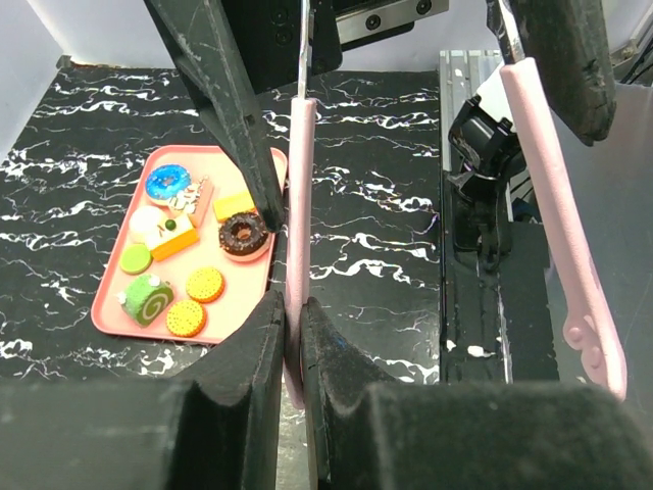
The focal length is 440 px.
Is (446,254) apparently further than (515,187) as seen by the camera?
No

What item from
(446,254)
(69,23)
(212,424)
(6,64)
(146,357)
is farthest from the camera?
(69,23)

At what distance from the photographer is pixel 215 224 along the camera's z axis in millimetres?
608

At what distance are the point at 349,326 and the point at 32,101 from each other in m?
0.707

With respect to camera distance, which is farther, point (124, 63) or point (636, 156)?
point (124, 63)

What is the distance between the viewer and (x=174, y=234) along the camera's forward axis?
0.565 metres

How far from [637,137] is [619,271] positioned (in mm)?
234

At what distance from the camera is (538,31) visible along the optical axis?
0.417ft

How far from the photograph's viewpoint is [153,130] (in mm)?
714

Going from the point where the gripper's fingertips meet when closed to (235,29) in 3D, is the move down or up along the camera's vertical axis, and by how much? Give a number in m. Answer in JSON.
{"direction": "up", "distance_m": 0.095}

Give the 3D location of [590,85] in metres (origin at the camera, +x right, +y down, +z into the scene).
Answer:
(0.066, -0.040, 0.115)

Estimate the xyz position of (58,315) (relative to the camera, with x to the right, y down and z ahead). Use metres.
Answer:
(-0.351, 0.093, 0.551)

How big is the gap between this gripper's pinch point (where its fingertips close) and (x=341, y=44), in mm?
102

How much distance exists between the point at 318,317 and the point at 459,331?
44.2 centimetres

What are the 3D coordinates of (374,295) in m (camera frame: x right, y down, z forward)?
(0.059, 0.063, 0.550)

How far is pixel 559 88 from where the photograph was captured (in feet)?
0.409

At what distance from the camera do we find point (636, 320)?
522mm

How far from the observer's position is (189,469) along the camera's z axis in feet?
0.112

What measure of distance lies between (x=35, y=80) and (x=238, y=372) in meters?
0.922

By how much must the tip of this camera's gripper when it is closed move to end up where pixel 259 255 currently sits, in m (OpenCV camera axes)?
(-0.076, -0.005, 0.425)

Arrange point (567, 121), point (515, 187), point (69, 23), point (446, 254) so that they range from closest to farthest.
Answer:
point (567, 121) → point (446, 254) → point (515, 187) → point (69, 23)

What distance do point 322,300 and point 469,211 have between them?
0.228 m

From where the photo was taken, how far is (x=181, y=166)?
0.633m

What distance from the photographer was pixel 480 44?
752 millimetres

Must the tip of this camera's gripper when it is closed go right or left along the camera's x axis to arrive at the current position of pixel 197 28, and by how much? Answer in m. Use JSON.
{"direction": "left", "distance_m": 0.022}

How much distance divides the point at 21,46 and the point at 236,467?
0.942m

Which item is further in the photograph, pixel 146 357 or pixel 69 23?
pixel 69 23
